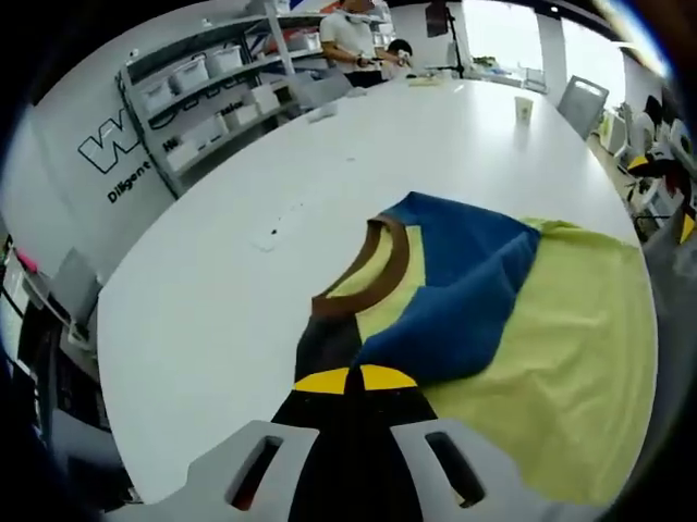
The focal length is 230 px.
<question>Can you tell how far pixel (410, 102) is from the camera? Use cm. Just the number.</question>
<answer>72.6</answer>
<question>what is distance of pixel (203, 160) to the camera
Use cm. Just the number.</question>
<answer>174.7</answer>
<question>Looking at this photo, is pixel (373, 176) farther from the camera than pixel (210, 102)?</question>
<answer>no</answer>
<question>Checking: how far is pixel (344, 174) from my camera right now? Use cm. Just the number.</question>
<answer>39.7</answer>
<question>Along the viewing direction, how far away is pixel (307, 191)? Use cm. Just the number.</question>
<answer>38.6</answer>
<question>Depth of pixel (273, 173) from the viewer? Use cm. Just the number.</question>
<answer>48.7</answer>
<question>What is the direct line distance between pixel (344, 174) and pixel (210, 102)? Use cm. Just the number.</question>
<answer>250.3</answer>
